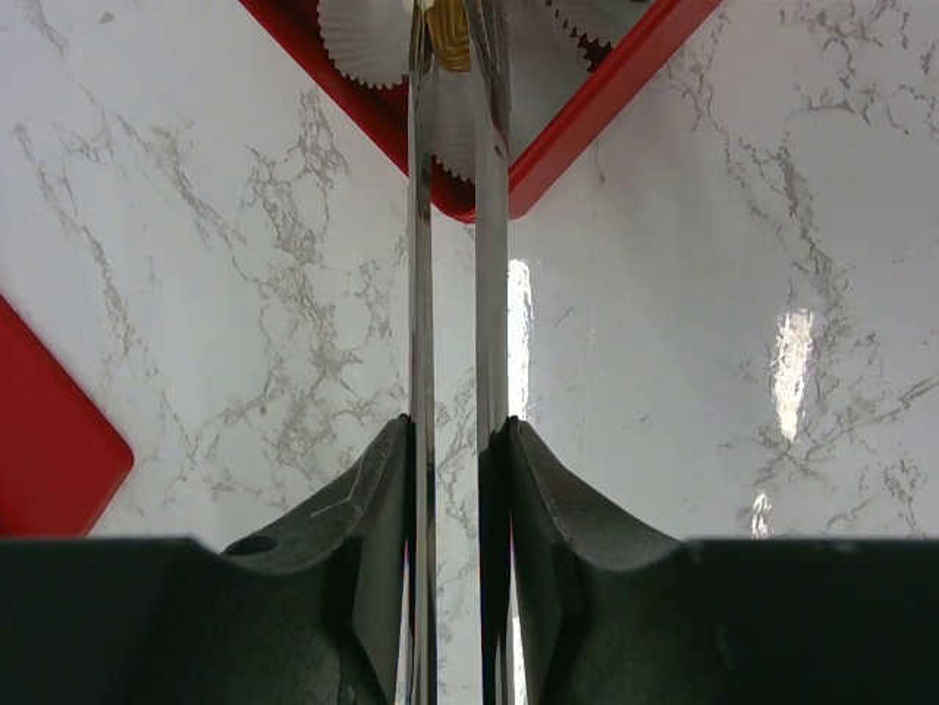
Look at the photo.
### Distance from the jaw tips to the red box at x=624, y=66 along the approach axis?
Approximately 121 mm.

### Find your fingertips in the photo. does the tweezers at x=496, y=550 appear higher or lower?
In the photo, the tweezers at x=496, y=550 appears lower than the fingertips.

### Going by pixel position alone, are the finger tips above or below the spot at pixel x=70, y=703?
The finger tips appear above the spot at pixel x=70, y=703 in the picture.

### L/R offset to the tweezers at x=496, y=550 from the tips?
8 mm to the right to line up with the tweezers at x=496, y=550.

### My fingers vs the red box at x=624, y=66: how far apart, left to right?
57 mm to the right.

